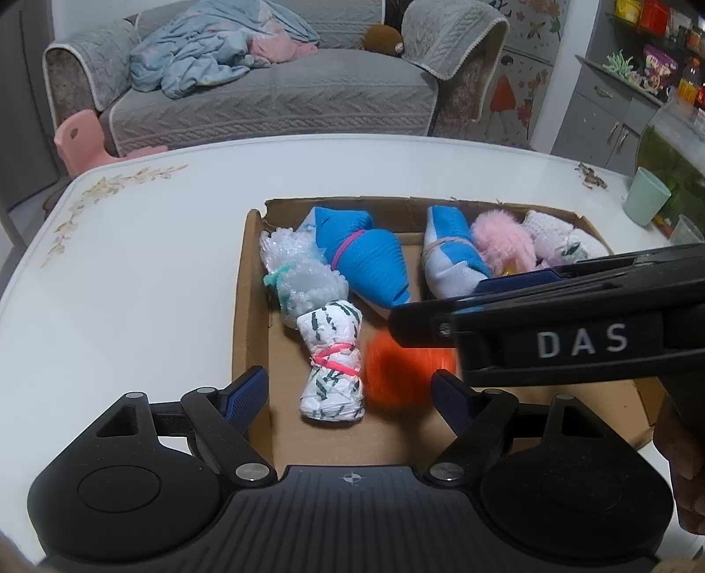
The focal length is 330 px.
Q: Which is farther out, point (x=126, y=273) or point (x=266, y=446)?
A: point (x=126, y=273)
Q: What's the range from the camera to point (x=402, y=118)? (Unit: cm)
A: 103.6
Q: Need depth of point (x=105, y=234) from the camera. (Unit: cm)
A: 28.1
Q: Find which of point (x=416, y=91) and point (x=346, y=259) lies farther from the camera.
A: point (x=416, y=91)
